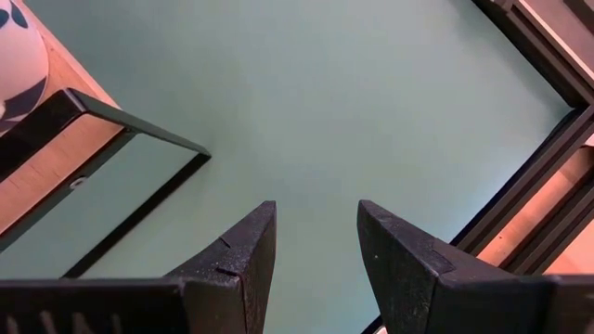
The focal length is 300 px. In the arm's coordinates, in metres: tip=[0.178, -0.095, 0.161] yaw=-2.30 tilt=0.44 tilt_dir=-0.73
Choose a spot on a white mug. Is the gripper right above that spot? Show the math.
White mug: pixel (23, 54)
Where the gripper would land: (307, 202)
Offset right in the picture ≈ -0.116 m
Offset up in the picture ≈ 0.062 m
Picture right, in the arm's axes = (cos(yaw), sin(yaw)) = (cos(-2.30), sin(-2.30)) = (-0.666, -0.746)
Picture up, in the arm's axes = (-sin(yaw), cos(yaw)) = (0.746, -0.666)
Move = offset right · picture right + offset up · picture up = -0.116 · (-0.666, -0.746) + 0.062 · (0.746, -0.666) = (0.124, 0.045) m
Target = tip + move = (0.178, -0.095) + (0.124, 0.045) = (0.302, -0.050) m
Length of the move = √(0.124² + 0.045²) = 0.132 m
Lined up (within 0.02 m)? 0.132 ≥ 0.02, so no
